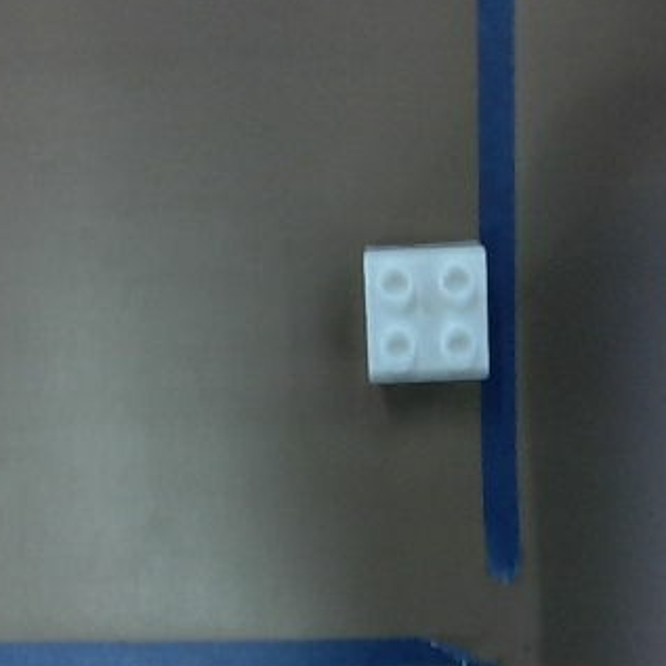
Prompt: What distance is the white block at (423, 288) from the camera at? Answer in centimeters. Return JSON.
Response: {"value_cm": 26.0}

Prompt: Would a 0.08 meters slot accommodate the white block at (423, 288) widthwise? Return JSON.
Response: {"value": true}

